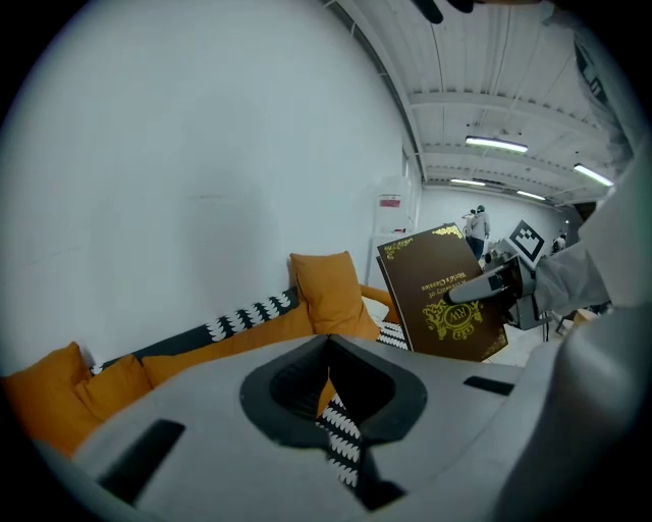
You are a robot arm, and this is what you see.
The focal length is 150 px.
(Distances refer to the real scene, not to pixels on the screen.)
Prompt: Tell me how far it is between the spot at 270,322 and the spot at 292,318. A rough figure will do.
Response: approximately 81 millimetres

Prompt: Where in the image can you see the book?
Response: 444,296

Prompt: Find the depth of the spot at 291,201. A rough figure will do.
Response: approximately 588 millimetres

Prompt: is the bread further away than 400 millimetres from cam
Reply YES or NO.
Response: not in frame

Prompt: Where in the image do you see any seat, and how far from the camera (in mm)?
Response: 393,332, 750 millimetres

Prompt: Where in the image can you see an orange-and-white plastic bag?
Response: not in frame

